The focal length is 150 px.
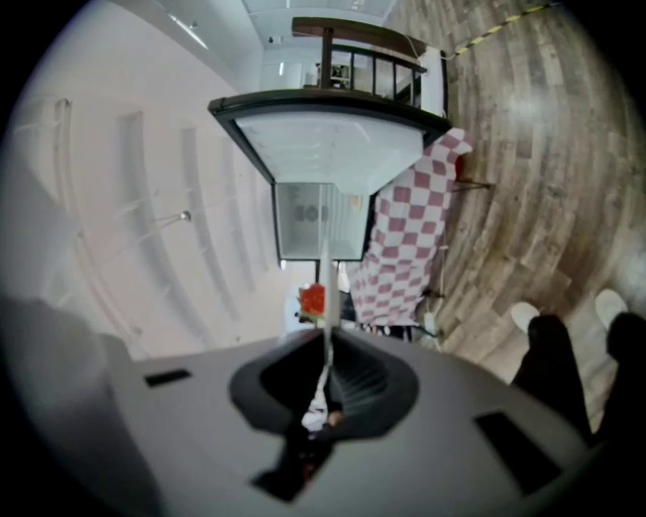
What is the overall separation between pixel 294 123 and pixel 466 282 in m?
1.267

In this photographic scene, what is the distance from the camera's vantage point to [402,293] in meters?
0.821

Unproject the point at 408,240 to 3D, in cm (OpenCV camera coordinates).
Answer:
(37.9, -6.4, 65.5)

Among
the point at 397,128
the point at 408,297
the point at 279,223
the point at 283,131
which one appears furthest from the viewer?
the point at 408,297

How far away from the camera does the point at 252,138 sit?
0.279 meters

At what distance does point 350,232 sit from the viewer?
36.84 inches

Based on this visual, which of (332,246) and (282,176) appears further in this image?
(332,246)

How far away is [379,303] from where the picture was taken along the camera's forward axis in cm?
84.4

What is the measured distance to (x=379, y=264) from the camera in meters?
0.700

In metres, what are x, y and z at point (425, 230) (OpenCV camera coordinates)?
(0.464, -0.113, 0.637)

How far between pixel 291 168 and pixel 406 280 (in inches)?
30.04

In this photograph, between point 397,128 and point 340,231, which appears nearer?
point 397,128

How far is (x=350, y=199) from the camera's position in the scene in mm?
843

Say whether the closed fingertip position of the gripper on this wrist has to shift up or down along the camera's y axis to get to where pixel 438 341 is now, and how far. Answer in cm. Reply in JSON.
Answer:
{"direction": "down", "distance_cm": 68.7}

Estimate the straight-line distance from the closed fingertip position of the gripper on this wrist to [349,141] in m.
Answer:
0.380

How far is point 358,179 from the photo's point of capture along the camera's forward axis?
524 millimetres

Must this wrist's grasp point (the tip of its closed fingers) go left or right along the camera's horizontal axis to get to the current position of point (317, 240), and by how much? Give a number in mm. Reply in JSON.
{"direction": "left", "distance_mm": 51}

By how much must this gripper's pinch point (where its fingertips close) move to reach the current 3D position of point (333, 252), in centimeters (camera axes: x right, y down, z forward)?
(4.5, -6.3, 71.4)

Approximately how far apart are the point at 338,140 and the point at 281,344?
393mm

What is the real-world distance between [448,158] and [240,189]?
447.3 cm

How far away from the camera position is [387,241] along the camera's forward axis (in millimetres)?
648

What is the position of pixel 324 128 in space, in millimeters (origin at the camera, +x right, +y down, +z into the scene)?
(-4, -259, 260)

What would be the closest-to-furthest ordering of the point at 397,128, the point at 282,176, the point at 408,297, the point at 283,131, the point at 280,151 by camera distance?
the point at 397,128 < the point at 283,131 < the point at 280,151 < the point at 282,176 < the point at 408,297

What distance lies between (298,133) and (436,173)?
583 millimetres

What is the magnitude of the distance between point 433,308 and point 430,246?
0.794 meters

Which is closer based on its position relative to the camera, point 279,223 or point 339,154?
point 339,154

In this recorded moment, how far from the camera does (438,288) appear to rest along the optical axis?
1085mm
